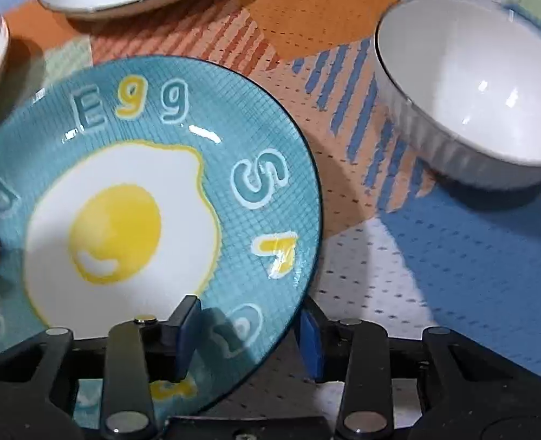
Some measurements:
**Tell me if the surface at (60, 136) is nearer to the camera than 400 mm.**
Yes

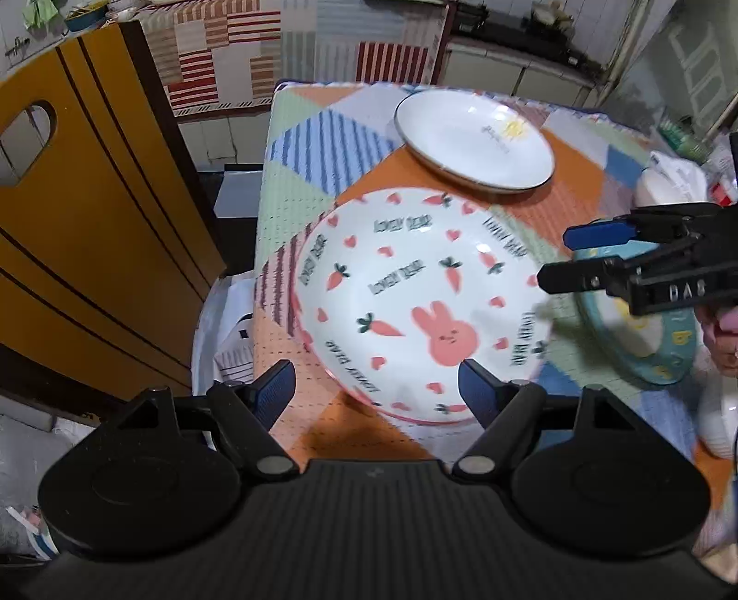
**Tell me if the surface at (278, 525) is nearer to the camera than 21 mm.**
No

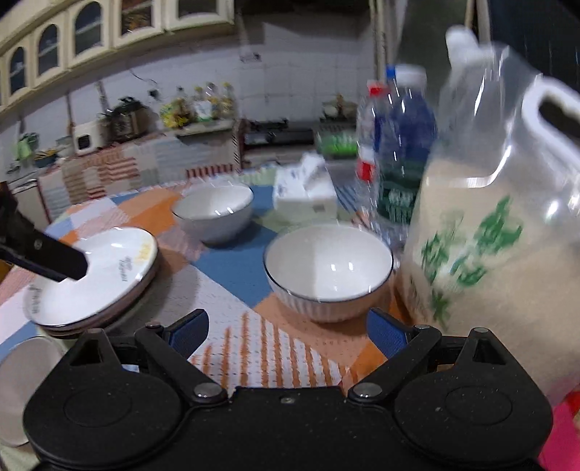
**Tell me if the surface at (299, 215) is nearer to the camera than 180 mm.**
No

